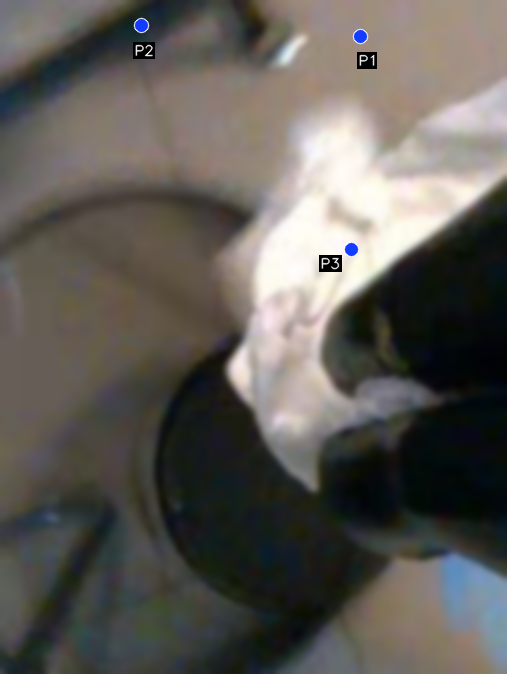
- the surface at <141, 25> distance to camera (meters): 0.791
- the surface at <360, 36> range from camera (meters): 0.728
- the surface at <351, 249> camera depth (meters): 0.126
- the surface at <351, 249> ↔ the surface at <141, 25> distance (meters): 0.710
